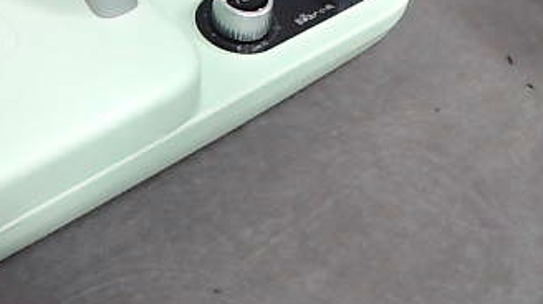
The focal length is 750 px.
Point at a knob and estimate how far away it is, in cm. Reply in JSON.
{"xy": [244, 2], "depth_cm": 41.5}
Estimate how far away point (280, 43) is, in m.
0.427
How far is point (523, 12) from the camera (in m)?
0.584
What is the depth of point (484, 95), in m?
0.524
